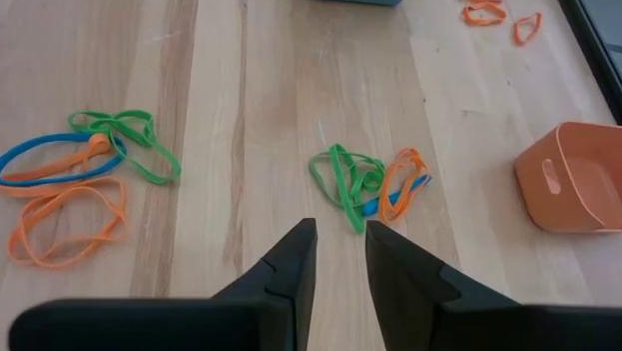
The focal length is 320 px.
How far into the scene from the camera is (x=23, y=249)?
0.198 m

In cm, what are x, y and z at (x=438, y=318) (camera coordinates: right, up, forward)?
(2.3, -2.6, 5.8)

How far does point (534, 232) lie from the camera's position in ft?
1.039

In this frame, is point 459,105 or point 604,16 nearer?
point 459,105

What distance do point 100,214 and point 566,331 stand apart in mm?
250

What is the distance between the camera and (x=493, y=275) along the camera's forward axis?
0.285 meters

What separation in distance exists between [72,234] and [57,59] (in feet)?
0.466

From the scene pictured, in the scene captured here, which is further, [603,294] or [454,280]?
[603,294]

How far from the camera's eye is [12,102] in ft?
0.754

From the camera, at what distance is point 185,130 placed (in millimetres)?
258

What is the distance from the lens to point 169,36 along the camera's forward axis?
287 mm

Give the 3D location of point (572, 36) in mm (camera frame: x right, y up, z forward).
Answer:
(395, 210, 481)

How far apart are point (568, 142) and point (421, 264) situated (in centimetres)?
35.9

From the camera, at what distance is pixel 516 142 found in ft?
1.177

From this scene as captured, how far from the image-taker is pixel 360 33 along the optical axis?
357 mm

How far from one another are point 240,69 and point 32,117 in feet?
0.521

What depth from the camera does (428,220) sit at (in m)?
0.289

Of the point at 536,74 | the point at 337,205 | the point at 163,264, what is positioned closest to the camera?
the point at 163,264

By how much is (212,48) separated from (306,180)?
0.491 ft

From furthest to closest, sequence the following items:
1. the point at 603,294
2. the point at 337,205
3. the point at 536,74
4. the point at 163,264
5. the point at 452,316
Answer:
the point at 536,74 > the point at 603,294 > the point at 337,205 > the point at 163,264 > the point at 452,316

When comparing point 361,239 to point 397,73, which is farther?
point 397,73

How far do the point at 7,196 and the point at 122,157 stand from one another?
0.070m

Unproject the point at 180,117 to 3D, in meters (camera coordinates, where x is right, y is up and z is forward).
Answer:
(-0.105, 0.047, 0.261)
